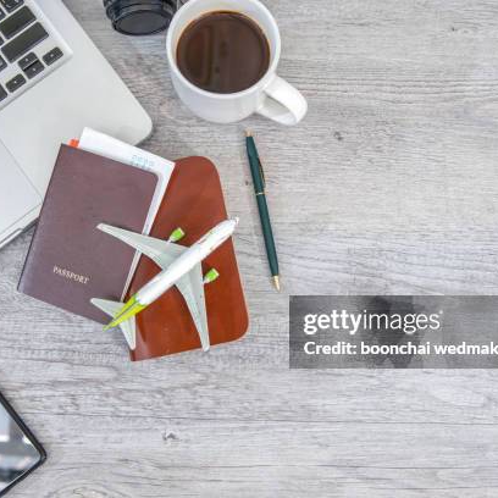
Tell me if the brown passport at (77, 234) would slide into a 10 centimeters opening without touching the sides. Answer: yes
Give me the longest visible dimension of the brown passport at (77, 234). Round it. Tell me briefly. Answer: It comes to about 13 centimeters.
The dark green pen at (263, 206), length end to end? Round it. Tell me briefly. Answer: About 13 centimeters.
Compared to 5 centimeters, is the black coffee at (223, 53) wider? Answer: yes
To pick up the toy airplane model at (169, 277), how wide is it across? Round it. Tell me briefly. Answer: roughly 13 centimeters
